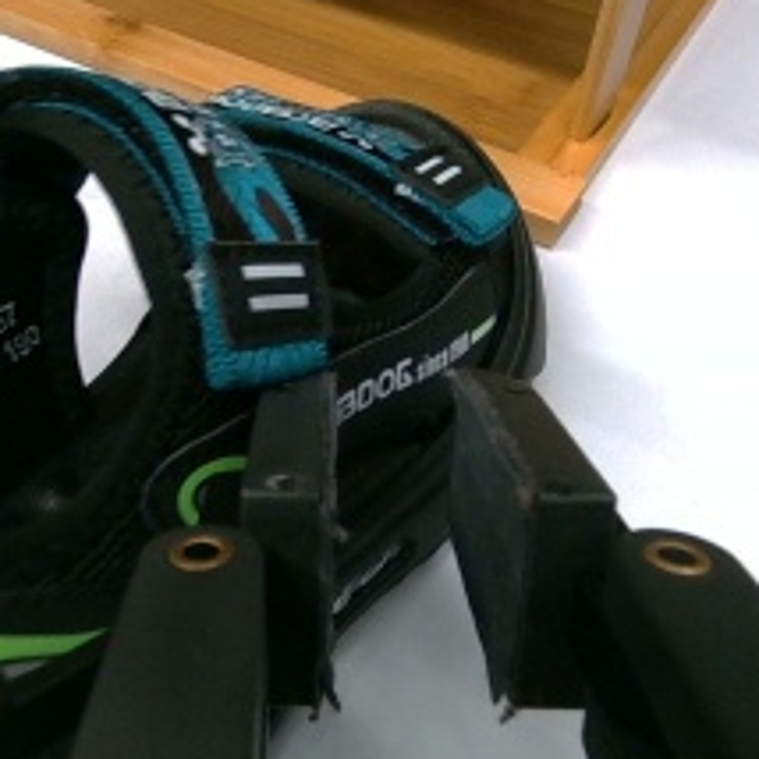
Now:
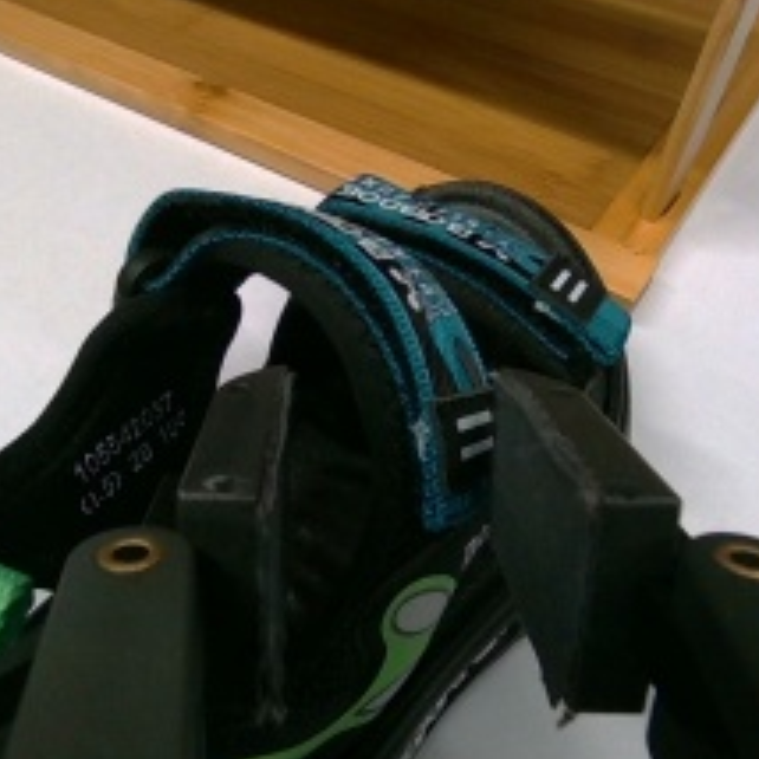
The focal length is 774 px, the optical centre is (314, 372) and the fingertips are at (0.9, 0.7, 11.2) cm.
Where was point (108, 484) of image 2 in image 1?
out of view
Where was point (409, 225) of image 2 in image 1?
[266, 121]
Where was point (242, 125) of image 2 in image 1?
[155, 60]
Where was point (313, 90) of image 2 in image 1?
[233, 22]
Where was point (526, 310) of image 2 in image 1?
[389, 196]
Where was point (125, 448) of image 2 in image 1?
out of view
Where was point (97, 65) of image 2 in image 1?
[9, 5]
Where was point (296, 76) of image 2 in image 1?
[215, 8]
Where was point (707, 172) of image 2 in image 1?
[641, 90]
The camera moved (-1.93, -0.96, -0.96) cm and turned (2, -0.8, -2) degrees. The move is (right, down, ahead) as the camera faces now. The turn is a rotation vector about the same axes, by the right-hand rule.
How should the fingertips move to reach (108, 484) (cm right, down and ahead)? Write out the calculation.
In image 1: out of view, so can't triangulate
Estimated depth ≈ 10.3 cm
Right of the camera = (x - centre x) × depth / focal length = (108 - 314) × 10.3 / 774 = -2.7 cm
Down from the camera = (y - centre y) × depth / focal length = (484 - 372) × 10.3 / 774 = 1.5 cm
From the fingertips = (right, down, depth) - fingertips = (-2.7, 1.5, 10.3) - (0.9, 0.7, 11.2) = (-3.6, 0.8, -0.9) cm
Would the fingertips close on that exact spot? maybe
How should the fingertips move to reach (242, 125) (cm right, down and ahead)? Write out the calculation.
In image 1: (155, 60)
Lens distortion: small
With the camera's turn undone = (155, 60) rotated by (-2, 0.8, 2) degrees = (179, 87)
Disparity in x = 179 - 242 = -63 px
Pixels from centre = 179 - 314 = -135 px
Depth = (focal length × move right - pixels from centre × move ahead) / disparity = (774 × (-1.93) - (-135) × (-0.96)) / (-63) = (-1493.82 - 129.6) / (-63) = -1623.42 / (-63) = 25.8 cm
Right of the camera = (x - centre x) × depth / focal length = (242 - 314) × 25.8 / 774 = -2.4 cm
Down from the camera = (y - centre y) × depth / focal length = (125 - 372) × 25.8 / 774 = -8.2 cm
From the fingertips = (right, down, depth) - fingertips = (-2.4, -8.2, 25.8) - (0.9, 0.7, 11.2) = (-3.3, -8.9, 14.6) cm
Would the fingertips close on that exact spot? no
